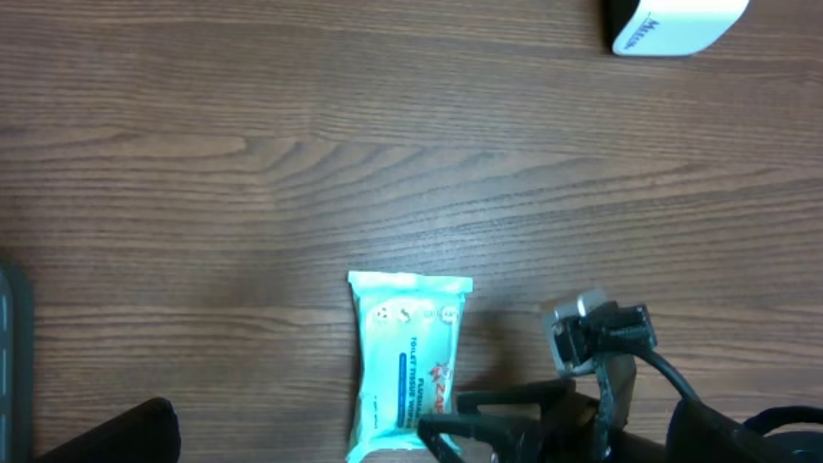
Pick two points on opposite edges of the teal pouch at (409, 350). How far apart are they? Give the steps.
Real span ≈ 12.1 cm
Endpoints: (408, 449), (410, 274)
Span in the image = √((410 − 408)² + (449 − 274)²) = 175 px
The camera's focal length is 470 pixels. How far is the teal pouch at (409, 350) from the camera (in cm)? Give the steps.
Distance = focal length × real span / span in the image = 470 × 12.1 / 175 = 32.5 cm
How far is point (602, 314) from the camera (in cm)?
22.6
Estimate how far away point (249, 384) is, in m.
0.322
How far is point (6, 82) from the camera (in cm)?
31.6
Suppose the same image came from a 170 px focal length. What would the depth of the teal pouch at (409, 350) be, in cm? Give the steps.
Distance = focal length × real span / span in the image = 170 × 12.1 / 175 = 11.8 cm
